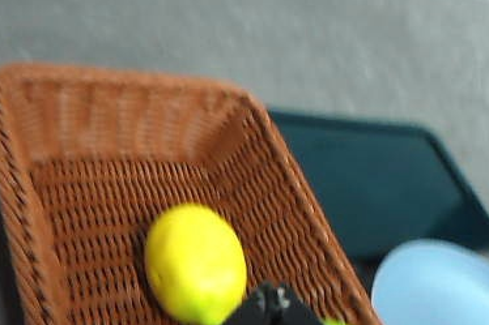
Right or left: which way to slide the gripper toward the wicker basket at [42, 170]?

left

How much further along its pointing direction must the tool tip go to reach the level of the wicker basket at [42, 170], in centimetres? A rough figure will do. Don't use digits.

twenty-four centimetres

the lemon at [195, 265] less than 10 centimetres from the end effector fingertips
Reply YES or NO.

NO

